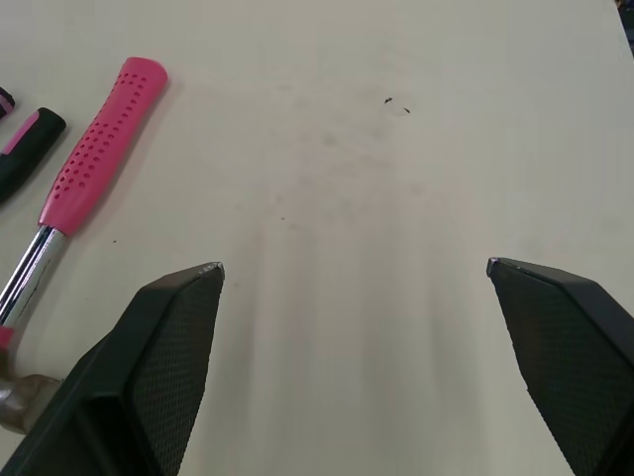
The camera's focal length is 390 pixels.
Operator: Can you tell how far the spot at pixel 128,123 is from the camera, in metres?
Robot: 0.19 m
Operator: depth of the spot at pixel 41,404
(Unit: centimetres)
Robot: 14 cm
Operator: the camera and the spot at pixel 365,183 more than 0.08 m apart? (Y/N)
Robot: Y
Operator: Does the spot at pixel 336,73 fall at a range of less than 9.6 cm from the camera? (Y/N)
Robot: N
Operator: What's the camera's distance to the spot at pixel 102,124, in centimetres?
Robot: 19 cm
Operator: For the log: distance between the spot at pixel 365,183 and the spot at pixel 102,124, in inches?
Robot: 5 in
